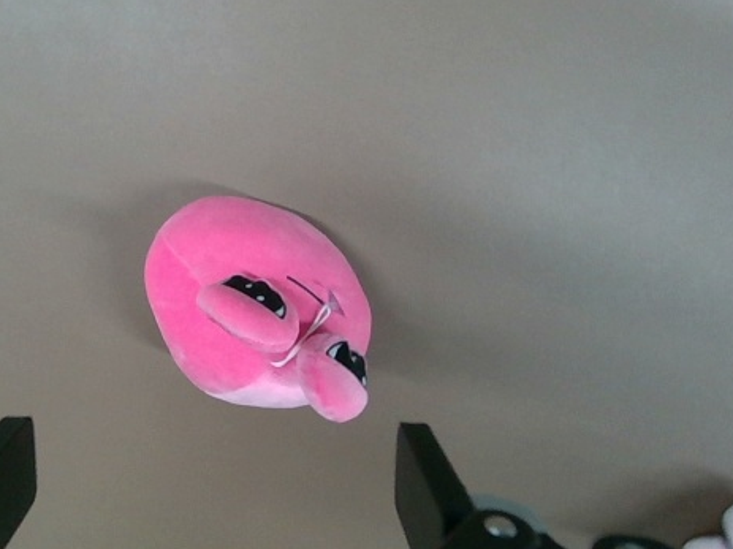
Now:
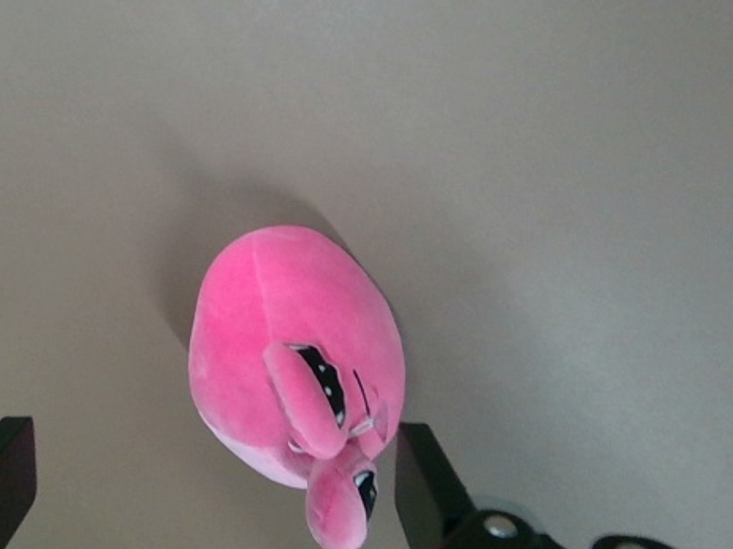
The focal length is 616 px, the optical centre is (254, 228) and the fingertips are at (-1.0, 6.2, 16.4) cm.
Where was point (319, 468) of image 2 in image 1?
[299, 363]
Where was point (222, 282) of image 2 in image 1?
[156, 278]
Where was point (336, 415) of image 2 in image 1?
[275, 311]
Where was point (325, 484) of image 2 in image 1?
[307, 371]
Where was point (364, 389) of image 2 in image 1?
[306, 286]
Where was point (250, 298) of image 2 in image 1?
[180, 274]
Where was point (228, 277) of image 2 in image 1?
[158, 271]
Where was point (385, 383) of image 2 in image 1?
[324, 273]
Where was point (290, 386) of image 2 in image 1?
[220, 309]
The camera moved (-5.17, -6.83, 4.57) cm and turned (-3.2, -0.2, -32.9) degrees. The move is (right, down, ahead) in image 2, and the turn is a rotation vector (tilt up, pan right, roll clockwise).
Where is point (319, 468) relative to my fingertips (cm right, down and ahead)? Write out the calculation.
Match in image 1: (299, 363)
Lens distortion: small
Without the rotation = (299, 363) rotated by (3.2, 0.2, 32.9) degrees = (230, 332)
Shift in y = 332 − 468 = -136 px
Pixels from centre = 332 − 228 = 104 px
Depth = (focal length × move down − pixels from centre × move ahead) / shift = (616 × (-6.83) − 104 × 4.57) / (-136) = (-4207.28 − 475.28) / (-136) = -4682.56 / (-136) = 34.4 cm
Right of the camera = (x − centre x) × depth / focal length = (319 − 254) × 34.4 / 616 = 3.6 cm
Down from the camera = (y − centre y) × depth / focal length = (468 − 228) × 34.4 / 616 = 13.4 cm
From the fingertips = (right, down, depth) − fingertips = (3.6, 13.4, 34.4) − (-1.0, 6.2, 16.4) = (4.6, 7.2, 18.0) cm
Between the fingers? no
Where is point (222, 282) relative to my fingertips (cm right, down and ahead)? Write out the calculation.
Match in image 1: (156, 278)
Lens distortion: small
Without the rotation = (156, 278) rotated by (3.2, 0.2, 32.9) degrees = (156, 185)
Shift in y = 185 − 282 = -97 px
Pixels from centre = 185 − 228 = -43 px
Depth = (focal length × move down − pixels from centre × move ahead) / shift = (616 × (-6.83) − (-43) × 4.57) / (-97) = (-4207.28 − (-196.51)) / (-97) = -4010.77 / (-97) = 41.3 cm
Right of the camera = (x − centre x) × depth / focal length = (222 − 254) × 41.3 / 616 = -2.1 cm
Down from the camera = (y − centre y) × depth / focal length = (282 − 228) × 41.3 / 616 = 3.6 cm
From the fingertips = (right, down, depth) − fingertips = (-2.1, 3.6, 41.3) − (-1.0, 6.2, 16.4) = (-1.1, -2.6, 24.9) cm
Between the fingers? no
